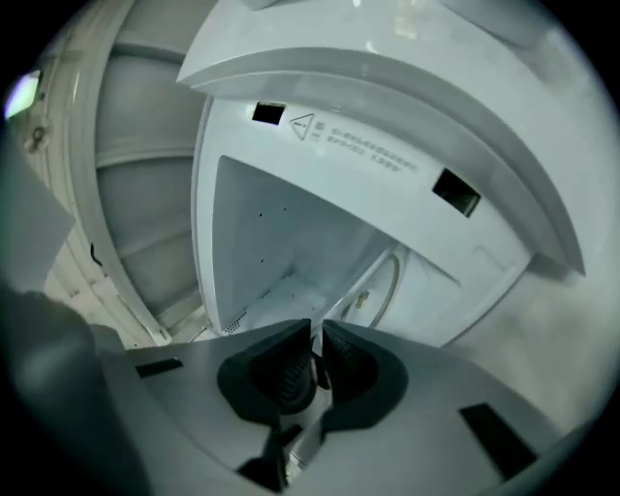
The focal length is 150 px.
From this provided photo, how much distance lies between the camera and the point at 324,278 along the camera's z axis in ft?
1.304

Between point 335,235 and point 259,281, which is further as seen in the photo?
point 335,235

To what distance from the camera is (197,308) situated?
38.6cm

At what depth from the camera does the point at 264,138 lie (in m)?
0.071

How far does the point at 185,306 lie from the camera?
1.076ft

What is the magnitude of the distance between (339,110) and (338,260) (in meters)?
0.331

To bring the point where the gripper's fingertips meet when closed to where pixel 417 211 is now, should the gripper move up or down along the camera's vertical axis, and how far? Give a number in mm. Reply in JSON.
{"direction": "up", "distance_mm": 68}

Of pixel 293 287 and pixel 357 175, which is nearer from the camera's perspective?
pixel 357 175

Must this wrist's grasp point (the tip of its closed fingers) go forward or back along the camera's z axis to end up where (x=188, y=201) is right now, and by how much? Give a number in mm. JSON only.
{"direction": "forward", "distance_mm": 118}

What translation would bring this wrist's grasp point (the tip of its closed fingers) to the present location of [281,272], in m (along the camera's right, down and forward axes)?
(-0.072, 0.014, 0.267)

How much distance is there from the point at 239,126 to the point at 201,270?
166mm

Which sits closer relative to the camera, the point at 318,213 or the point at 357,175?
the point at 357,175

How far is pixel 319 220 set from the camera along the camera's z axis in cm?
34.6

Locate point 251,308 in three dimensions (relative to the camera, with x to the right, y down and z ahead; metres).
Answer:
(-0.128, 0.130, 0.284)

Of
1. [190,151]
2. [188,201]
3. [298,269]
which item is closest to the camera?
[190,151]

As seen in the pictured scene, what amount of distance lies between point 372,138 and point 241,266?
0.692 feet

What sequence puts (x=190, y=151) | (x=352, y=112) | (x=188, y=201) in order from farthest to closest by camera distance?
(x=188, y=201)
(x=190, y=151)
(x=352, y=112)

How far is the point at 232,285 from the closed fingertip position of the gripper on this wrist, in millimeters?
141

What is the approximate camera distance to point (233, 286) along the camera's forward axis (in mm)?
201

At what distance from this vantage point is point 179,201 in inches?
8.22

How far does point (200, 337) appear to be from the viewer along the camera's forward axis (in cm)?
19.9

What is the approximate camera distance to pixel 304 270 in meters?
0.414

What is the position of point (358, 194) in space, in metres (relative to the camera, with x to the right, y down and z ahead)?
(0.021, -0.024, 0.063)

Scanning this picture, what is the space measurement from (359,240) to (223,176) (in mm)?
291

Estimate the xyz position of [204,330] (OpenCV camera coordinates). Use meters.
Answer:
(-0.196, 0.154, 0.212)

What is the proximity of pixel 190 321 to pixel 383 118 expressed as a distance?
0.595m

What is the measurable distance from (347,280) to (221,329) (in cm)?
30.4
